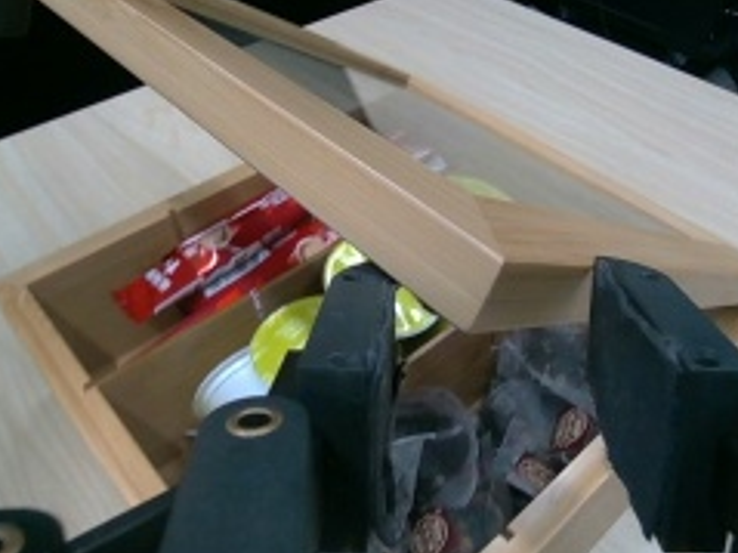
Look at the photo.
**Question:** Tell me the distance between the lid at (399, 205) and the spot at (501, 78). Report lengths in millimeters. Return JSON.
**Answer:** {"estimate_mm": 483}

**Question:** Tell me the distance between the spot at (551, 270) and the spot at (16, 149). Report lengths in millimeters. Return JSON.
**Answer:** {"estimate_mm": 499}

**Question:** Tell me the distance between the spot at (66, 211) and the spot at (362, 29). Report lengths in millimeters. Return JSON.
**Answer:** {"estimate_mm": 311}

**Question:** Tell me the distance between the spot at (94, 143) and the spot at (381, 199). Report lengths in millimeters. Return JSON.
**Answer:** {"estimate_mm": 456}

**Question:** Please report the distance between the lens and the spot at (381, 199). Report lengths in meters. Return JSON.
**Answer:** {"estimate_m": 0.095}

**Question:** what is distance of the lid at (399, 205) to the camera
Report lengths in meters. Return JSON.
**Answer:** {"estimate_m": 0.093}

